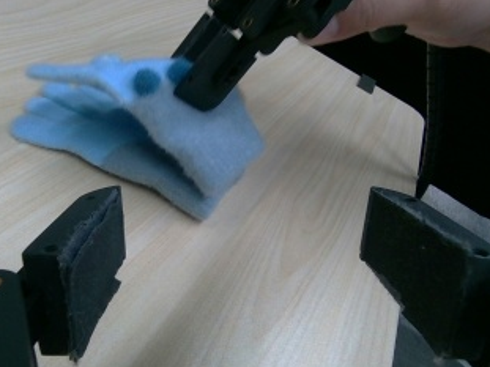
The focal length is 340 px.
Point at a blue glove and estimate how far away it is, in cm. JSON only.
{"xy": [111, 117], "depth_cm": 20.8}
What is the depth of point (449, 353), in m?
0.069
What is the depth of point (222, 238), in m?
0.192
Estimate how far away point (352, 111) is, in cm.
36.5
